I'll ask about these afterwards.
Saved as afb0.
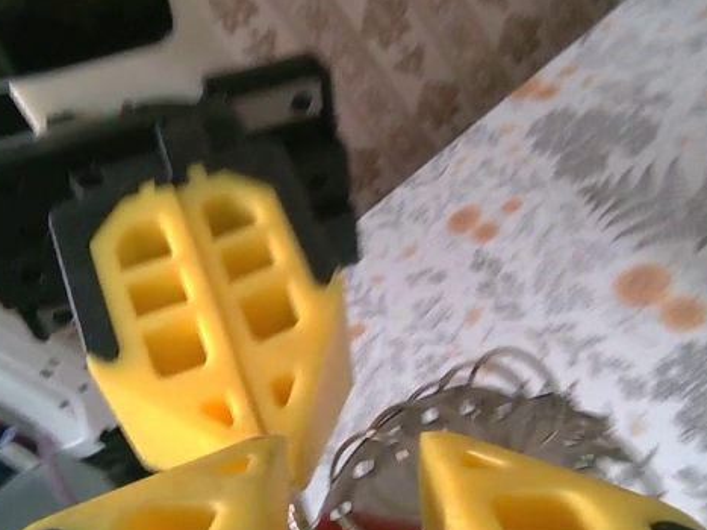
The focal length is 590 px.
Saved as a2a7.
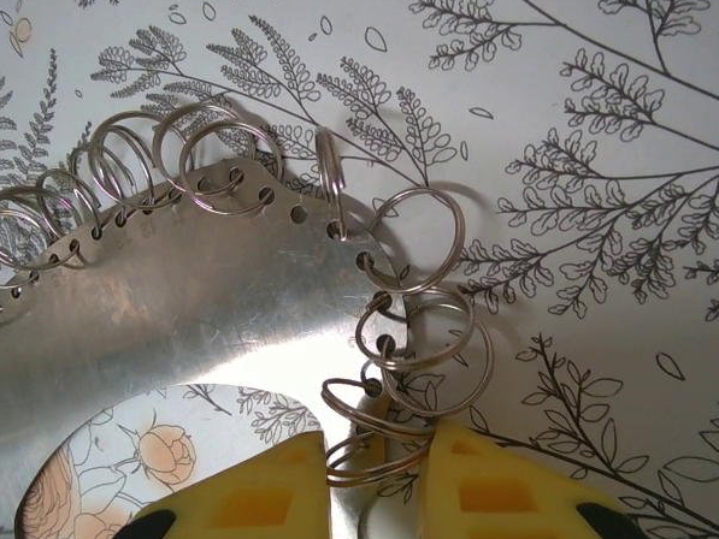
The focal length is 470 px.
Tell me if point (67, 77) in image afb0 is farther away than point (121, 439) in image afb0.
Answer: No.
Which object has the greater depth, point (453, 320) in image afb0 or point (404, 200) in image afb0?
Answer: point (404, 200) in image afb0
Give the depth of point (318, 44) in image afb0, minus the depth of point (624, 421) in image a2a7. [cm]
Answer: 63.5
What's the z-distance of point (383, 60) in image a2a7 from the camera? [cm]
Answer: 10.2
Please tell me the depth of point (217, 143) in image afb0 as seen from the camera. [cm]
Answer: 13.4
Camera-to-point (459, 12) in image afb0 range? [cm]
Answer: 75.4
